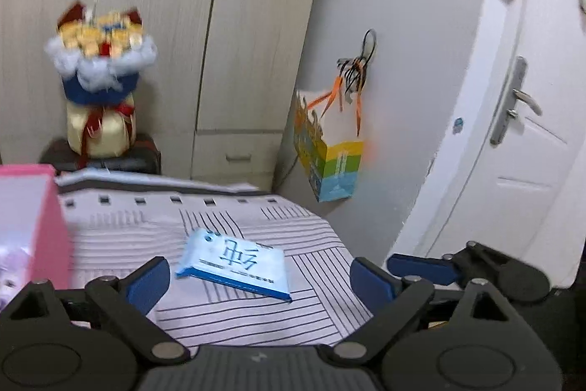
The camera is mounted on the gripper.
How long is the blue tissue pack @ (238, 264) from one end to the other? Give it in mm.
Somewhere around 119 millimeters.
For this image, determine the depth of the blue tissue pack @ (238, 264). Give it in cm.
About 33.3 centimeters.
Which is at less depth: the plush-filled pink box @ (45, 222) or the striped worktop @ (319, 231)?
The plush-filled pink box, by the look of it.
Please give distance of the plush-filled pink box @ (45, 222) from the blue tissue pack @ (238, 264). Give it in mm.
roughly 204 millimeters
